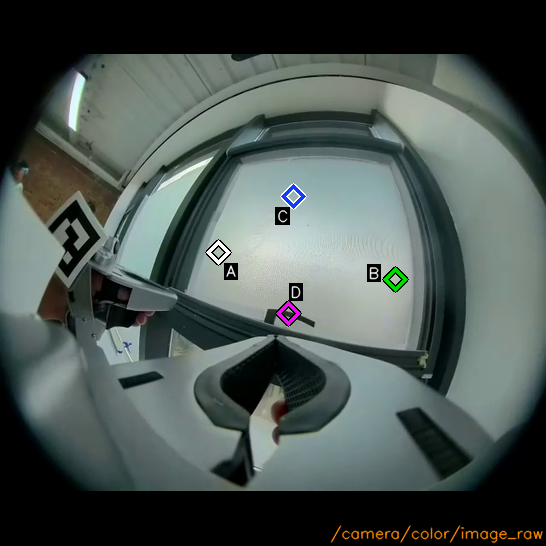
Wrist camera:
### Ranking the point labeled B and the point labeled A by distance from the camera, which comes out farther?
point labeled A

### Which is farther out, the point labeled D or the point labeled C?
point labeled C

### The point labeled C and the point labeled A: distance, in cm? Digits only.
34.9

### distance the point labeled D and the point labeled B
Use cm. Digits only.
31.2

